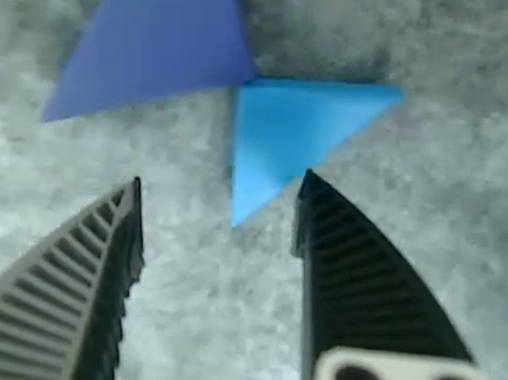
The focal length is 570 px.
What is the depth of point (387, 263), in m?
0.099
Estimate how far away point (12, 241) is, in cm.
15.7
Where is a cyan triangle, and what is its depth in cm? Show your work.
Location: (292, 125)
Edge pixels: (257, 79), (321, 162)
Span in the image = sqrt((321 - 257)^2 + (162 - 79)^2) = 105 px
Physical span ≈ 2.4 cm
Depth = focal length * physical span / span in the image = 570 * 2.4 / 105 = 13.0 cm
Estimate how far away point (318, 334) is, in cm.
8.4
